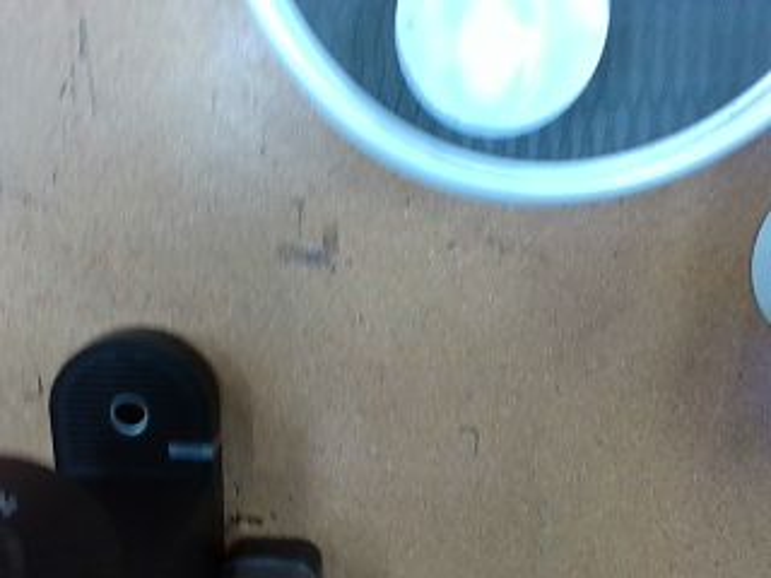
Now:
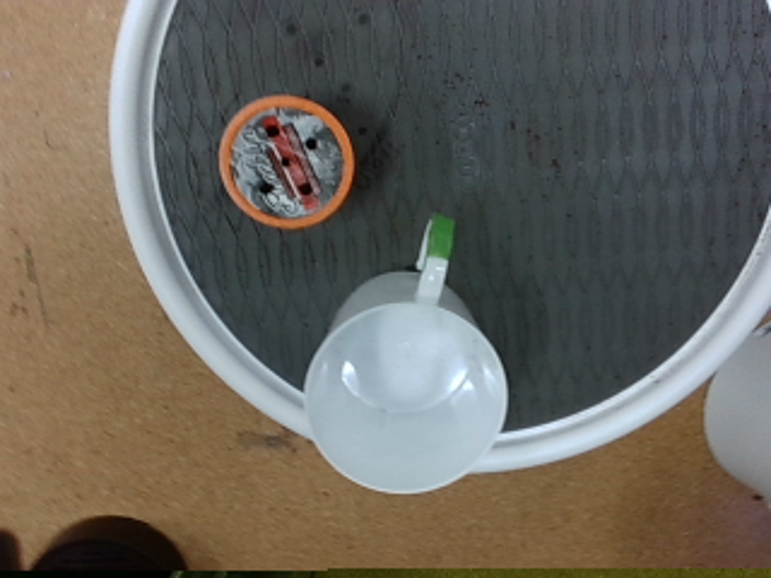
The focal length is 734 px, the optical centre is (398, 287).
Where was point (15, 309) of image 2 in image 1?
[64, 91]
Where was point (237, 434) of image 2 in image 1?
[277, 247]
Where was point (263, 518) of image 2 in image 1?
[300, 340]
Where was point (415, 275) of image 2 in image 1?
out of view
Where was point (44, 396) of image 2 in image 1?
[86, 188]
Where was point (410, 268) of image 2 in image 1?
out of view
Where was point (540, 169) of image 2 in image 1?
out of view
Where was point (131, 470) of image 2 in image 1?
[168, 277]
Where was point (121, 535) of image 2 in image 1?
[154, 339]
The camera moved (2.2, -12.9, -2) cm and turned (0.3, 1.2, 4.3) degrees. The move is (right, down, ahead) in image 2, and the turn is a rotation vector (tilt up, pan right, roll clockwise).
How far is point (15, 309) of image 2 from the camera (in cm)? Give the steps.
Match in image 1: (64, 91)
Lens distortion: small
Without the rotation = (64, 91) rotated by (-0.3, -1.2, -4.3) degrees = (32, 120)
Parallax in y = 120 - 309 = -189 px
Pixels from centre = 120 - 287 = -167 px
Depth = (focal length * move down - pixels from centre * move ahead) / parallax = (734 * (-12.9) - (-167) * (-2)) / (-189) = (-9468.6 - 334) / (-189) = -9802.6 / (-189) = 51.9 cm
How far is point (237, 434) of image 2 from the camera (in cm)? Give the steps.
Match in image 1: (277, 247)
Lens distortion: small
Without the rotation = (277, 247) rotated by (-0.3, -1.2, -4.3) degrees = (259, 261)
Parallax in y = 261 - 434 = -173 px
Pixels from centre = 261 - 287 = -26 px
Depth = (focal length * move down - pixels from centre * move ahead) / parallax = (734 * (-12.9) - (-26) * (-2)) / (-173) = (-9468.6 - 52) / (-173) = -9520.6 / (-173) = 55.0 cm
